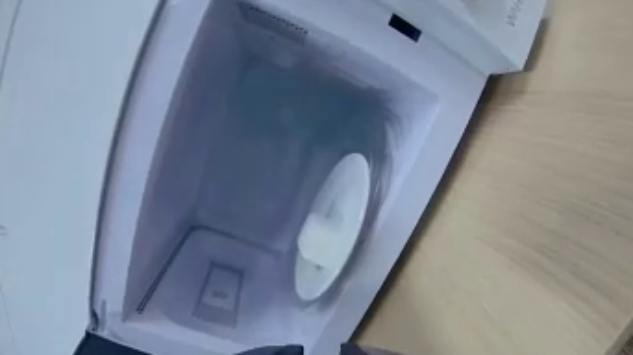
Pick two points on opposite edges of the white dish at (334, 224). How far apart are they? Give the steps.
True span ≈ 14.7 cm
Opposite edges: (300, 298), (365, 159)
Apparent span = √((365 - 300)² + (298 - 159)²) = 153 px
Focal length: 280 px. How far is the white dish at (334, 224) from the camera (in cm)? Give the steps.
Depth = focal length × true span / apparent span = 280 × 14.7 / 153 = 26.9 cm
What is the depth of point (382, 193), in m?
0.23
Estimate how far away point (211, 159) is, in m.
0.43
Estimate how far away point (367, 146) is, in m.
0.28
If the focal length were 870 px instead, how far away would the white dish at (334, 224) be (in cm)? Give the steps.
Depth = focal length × true span / apparent span = 870 × 14.7 / 153 = 83.6 cm
